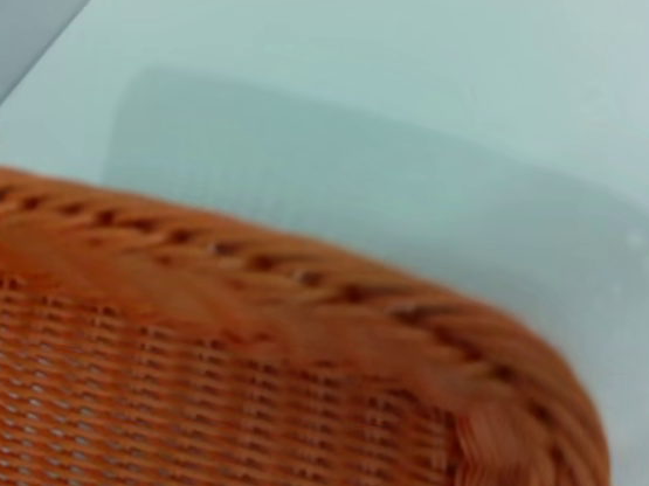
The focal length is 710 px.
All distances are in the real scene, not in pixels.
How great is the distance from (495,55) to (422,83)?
30mm

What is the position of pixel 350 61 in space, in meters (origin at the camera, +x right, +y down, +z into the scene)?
(0.011, -0.078, 0.307)

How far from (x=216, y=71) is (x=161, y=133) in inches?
1.69

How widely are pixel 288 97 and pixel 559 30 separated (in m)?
0.12

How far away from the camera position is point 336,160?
304 millimetres

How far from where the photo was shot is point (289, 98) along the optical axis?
322 mm

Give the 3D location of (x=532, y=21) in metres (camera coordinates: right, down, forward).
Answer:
(0.077, -0.082, 0.267)

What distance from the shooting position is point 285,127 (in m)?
0.32

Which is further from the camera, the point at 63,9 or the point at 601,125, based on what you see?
the point at 63,9

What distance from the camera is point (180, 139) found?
0.35 metres

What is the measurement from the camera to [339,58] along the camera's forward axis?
0.31 meters

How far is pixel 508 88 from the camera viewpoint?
268 millimetres

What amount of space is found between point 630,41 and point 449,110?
0.220 feet

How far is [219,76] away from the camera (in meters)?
0.34

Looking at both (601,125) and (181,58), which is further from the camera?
(181,58)

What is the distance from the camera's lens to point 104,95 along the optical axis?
1.260 ft

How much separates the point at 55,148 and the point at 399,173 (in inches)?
8.51

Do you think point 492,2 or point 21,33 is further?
point 21,33

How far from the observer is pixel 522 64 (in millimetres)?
266

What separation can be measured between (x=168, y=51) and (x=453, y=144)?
6.50 inches

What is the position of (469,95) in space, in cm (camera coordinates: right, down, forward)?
(5.6, -5.7, 27.6)
